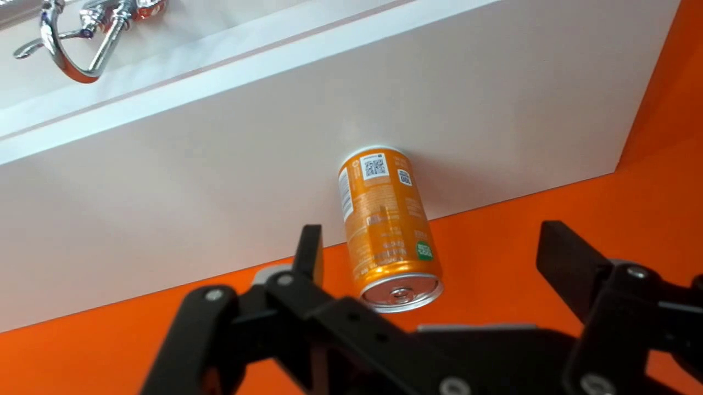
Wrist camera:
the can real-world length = 11.4 cm
